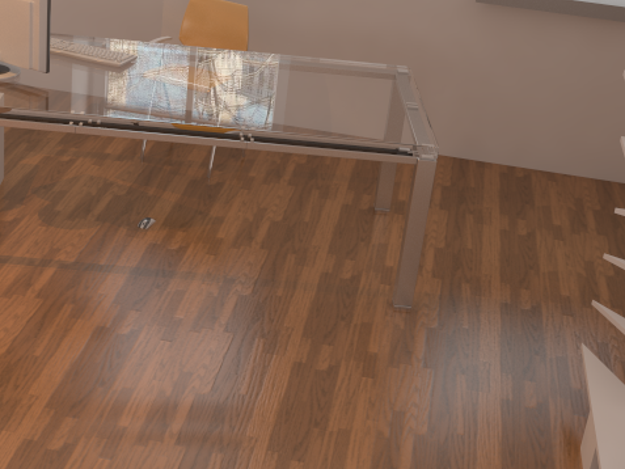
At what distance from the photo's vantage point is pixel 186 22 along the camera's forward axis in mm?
6197

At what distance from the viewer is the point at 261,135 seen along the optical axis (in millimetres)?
4659

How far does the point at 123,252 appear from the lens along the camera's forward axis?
519 cm

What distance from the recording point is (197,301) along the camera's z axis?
4863mm

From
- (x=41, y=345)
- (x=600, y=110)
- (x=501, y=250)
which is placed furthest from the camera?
(x=600, y=110)

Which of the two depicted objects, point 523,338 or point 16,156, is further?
point 16,156

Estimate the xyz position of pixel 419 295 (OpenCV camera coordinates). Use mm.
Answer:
(470, 268, 5152)

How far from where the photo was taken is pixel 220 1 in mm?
6121

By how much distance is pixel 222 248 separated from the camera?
535 centimetres

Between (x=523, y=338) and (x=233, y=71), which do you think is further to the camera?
(x=233, y=71)

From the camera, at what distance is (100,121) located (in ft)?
15.1

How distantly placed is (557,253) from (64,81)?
2.50m

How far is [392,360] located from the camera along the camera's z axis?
462 centimetres

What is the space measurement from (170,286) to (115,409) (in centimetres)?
96

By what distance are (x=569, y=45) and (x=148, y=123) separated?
278 centimetres

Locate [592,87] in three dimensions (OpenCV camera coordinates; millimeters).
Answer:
(1536, -810, 6487)

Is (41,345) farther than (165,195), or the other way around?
(165,195)

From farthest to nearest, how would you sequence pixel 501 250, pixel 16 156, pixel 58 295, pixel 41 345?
pixel 16 156 > pixel 501 250 > pixel 58 295 > pixel 41 345

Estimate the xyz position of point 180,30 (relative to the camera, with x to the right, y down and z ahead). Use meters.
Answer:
(-0.71, -1.10, 6.22)

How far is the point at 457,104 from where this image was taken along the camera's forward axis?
6.63m

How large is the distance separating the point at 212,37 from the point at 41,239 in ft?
5.23

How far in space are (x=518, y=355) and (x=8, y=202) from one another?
250cm

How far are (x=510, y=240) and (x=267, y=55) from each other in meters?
1.50
